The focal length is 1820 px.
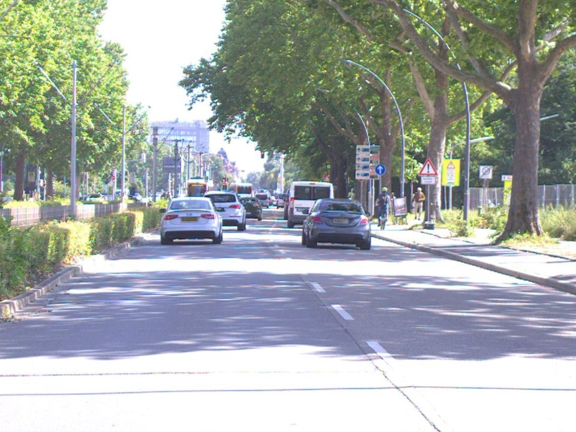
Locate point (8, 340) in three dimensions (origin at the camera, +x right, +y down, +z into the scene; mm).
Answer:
(-3042, 1338, 19660)

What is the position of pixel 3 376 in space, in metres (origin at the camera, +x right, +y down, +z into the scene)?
(-2.43, 1.36, 15.44)

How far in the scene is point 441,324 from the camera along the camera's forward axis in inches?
844

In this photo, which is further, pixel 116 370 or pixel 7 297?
pixel 7 297

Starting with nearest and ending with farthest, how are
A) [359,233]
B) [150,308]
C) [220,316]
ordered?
[220,316]
[150,308]
[359,233]

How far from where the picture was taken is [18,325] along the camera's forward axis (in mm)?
21623

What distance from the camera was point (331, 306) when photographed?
24.8 m

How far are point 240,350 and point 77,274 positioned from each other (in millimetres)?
14034

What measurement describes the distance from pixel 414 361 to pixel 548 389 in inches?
88.6

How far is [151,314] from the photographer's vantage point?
23255mm

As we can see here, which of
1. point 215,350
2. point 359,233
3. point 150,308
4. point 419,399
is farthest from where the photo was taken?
point 359,233

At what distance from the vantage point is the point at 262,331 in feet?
65.9

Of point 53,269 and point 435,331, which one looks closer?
point 435,331

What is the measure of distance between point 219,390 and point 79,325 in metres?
7.14

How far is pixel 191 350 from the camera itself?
58.8ft

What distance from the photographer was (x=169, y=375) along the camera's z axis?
15617 mm

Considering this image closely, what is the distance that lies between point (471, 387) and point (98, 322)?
813 cm

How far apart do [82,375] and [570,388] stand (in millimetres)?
4128

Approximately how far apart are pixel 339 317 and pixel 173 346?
4.42 meters

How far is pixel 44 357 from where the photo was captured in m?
17.3

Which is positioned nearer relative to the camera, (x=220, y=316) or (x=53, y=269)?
(x=220, y=316)

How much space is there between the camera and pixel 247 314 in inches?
908

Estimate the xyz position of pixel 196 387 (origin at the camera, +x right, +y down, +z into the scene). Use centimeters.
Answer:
(-73, 136, 1451)
